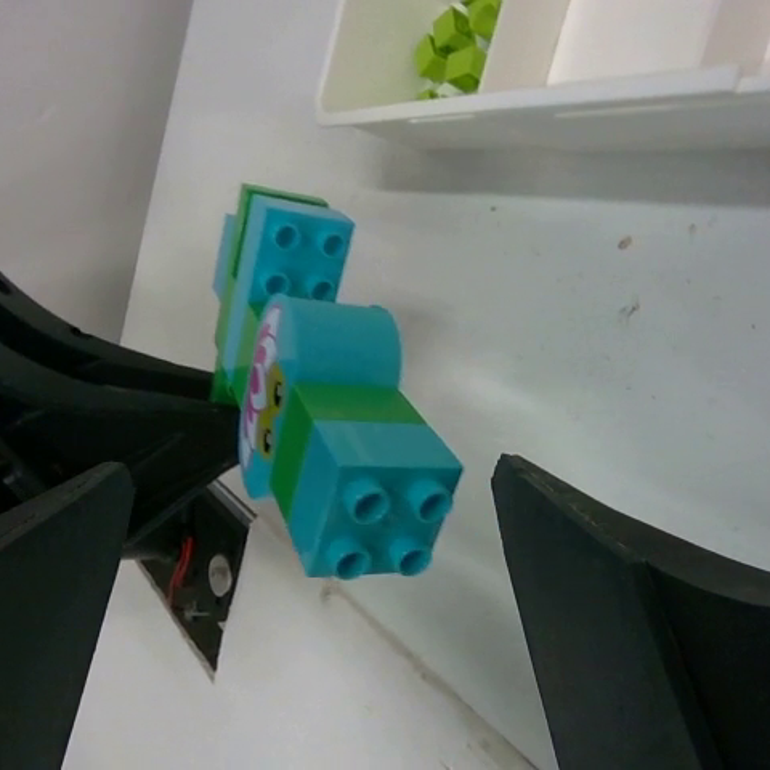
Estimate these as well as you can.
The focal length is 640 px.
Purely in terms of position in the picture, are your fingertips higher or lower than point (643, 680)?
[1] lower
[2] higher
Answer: [2]
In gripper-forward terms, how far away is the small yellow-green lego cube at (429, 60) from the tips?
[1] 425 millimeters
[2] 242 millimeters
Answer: [2]
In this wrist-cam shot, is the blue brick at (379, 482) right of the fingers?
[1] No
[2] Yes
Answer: [2]
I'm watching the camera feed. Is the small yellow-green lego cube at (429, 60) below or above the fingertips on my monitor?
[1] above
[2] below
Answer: [1]
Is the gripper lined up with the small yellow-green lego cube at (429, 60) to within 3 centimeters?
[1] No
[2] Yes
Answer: [1]
